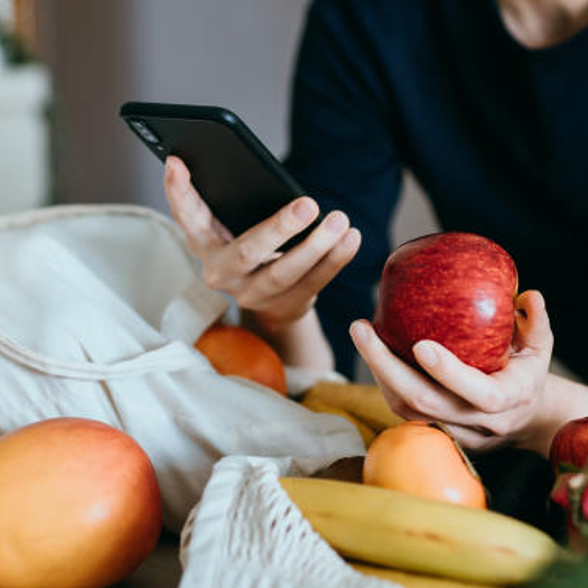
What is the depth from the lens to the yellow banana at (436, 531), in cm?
59.5
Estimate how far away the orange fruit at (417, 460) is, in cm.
64.9
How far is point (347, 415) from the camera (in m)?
0.849
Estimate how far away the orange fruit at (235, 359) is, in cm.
86.6
